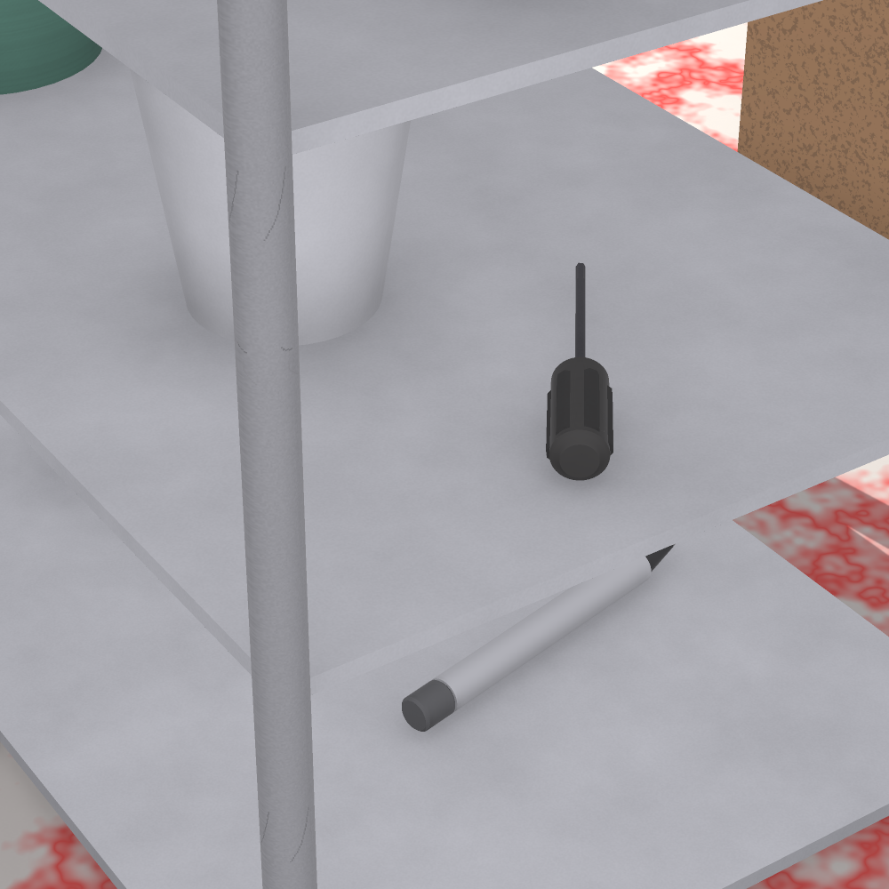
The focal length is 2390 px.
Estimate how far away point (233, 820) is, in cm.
79.1
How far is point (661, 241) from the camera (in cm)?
80.4
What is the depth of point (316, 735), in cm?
82.7
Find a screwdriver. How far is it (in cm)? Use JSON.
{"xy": [580, 406], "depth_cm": 68.4}
